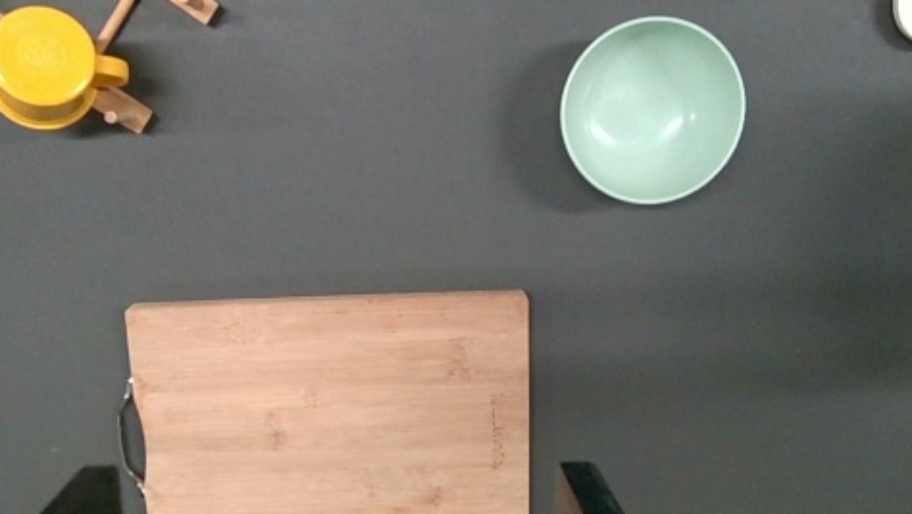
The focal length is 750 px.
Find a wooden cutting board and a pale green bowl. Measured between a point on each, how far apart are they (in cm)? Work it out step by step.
Wooden cutting board: at (347, 428), depth ≈ 62.7 cm
Pale green bowl: at (655, 95), depth ≈ 57.6 cm
Difference across the image ≈ 36.3 cm
Depth difference = 62.7 - 57.6 = 5.1 cm
Distance = sqrt(difference across the image^2 + depth difference^2) = sqrt(36.3^2 + 5.1^2) = 36.7 cm
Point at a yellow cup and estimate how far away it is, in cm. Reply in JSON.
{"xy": [43, 76], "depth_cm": 48.4}
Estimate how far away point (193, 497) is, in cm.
64.1
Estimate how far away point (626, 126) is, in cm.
58.2
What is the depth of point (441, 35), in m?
0.584
